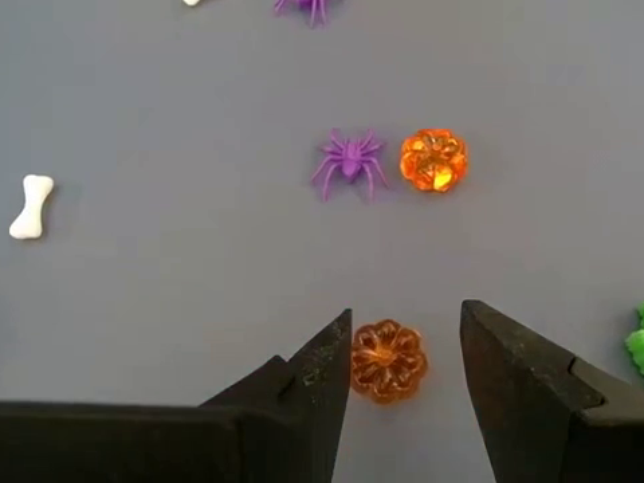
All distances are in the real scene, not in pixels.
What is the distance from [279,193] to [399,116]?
0.056 meters

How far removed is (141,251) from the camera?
0.154 metres

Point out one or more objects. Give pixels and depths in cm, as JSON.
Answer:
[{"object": "orange pumpkin", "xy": [388, 361], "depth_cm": 12.2}]

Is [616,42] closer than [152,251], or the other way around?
[152,251]

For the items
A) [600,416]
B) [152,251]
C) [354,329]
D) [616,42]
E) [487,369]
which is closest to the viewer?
[600,416]

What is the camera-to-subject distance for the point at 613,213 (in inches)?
5.48

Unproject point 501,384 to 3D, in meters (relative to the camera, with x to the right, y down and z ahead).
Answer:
(0.034, 0.027, 0.079)

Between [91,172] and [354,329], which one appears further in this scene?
[91,172]

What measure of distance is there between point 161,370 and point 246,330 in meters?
0.027

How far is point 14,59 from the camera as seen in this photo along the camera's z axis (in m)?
0.207

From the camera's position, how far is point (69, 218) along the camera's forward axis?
164 millimetres

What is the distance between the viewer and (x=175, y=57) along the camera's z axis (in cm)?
19.7

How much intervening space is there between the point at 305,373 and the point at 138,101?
16.0 cm

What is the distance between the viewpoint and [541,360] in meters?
0.070

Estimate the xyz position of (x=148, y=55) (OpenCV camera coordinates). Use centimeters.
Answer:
(-7.6, -8.2, 19.9)

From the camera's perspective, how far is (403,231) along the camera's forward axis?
5.73 inches

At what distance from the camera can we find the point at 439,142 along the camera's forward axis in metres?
0.151

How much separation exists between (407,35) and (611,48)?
3.38 inches
